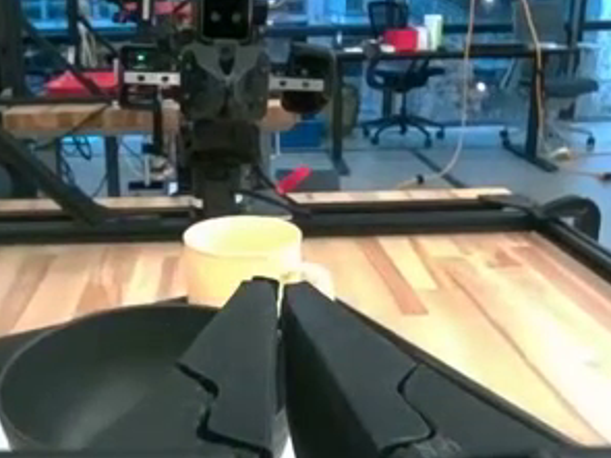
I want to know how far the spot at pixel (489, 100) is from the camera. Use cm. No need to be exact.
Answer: About 463 centimeters
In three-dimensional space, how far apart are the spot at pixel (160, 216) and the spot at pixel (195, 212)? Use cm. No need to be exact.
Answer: About 5 centimeters
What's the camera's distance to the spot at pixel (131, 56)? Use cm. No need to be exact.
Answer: About 57 centimeters
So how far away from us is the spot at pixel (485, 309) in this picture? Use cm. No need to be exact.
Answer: About 60 centimeters
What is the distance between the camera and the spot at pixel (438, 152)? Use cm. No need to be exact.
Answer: About 454 centimeters
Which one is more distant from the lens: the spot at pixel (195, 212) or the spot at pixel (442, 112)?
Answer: The spot at pixel (442, 112)
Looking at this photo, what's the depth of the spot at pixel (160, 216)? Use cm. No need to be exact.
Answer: About 79 centimeters
